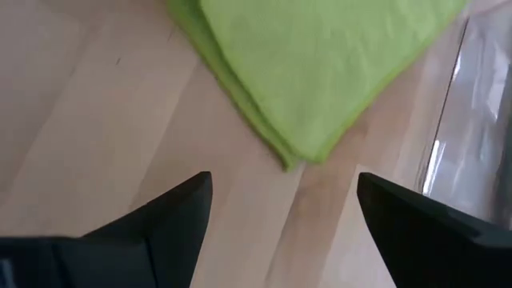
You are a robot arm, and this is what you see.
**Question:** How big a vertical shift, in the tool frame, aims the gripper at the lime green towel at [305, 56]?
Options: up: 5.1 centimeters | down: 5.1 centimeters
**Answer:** up: 5.1 centimeters

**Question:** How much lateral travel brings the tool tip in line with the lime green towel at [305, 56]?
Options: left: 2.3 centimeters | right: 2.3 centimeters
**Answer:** right: 2.3 centimeters

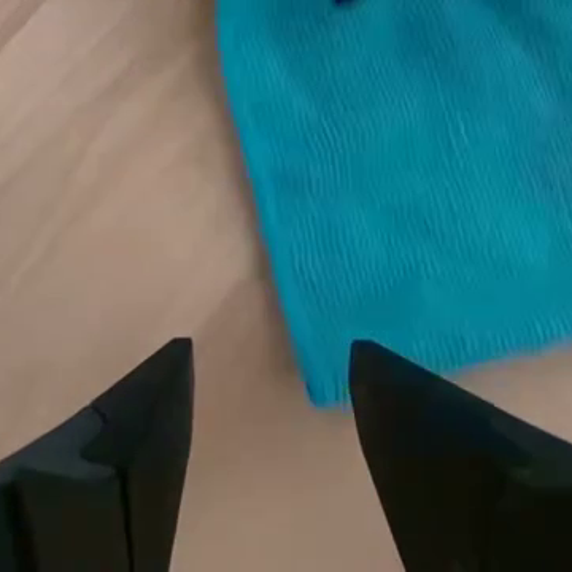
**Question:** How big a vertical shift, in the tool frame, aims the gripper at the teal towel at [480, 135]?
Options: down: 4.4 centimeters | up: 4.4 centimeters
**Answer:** up: 4.4 centimeters

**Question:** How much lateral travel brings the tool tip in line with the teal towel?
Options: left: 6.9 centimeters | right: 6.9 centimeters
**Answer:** right: 6.9 centimeters

